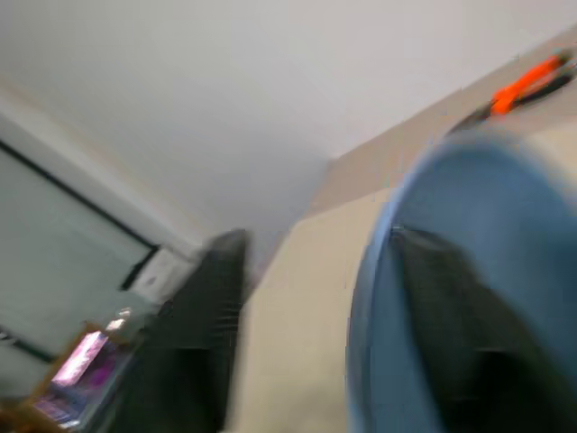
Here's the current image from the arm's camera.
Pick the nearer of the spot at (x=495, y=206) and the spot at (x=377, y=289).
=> The spot at (x=377, y=289).
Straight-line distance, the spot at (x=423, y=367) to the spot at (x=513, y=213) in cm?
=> 10.8 centimeters.
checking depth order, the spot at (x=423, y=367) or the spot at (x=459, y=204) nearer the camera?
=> The spot at (x=423, y=367).
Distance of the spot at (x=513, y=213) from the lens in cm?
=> 14.8 centimeters.
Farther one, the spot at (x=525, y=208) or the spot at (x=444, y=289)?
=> The spot at (x=525, y=208).
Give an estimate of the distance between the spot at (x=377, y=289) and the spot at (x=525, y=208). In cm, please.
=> 9.7 centimeters.
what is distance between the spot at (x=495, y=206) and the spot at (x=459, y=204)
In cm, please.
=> 2.1 centimeters.
